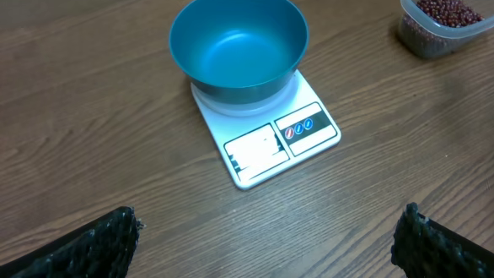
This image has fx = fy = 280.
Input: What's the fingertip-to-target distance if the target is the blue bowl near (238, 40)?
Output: The blue bowl near (238, 40) is 34.8 centimeters away.
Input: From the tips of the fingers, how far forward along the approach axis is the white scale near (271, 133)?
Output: Something like 24.5 centimeters.
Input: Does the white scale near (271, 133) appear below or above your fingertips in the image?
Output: The white scale near (271, 133) appears above the fingertips in the image.
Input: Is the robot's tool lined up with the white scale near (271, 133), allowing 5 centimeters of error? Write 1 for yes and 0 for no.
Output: 0
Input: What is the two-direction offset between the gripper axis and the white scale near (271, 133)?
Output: Move 0.1 centimeters right and 9.2 centimeters down.
